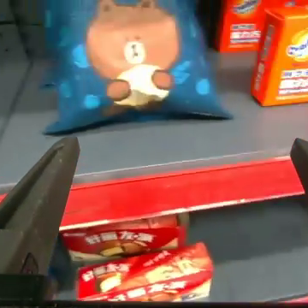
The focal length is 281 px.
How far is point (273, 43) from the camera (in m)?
0.295
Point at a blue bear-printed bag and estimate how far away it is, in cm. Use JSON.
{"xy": [130, 60], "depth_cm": 25.4}
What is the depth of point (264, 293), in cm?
58.8
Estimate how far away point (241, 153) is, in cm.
27.1
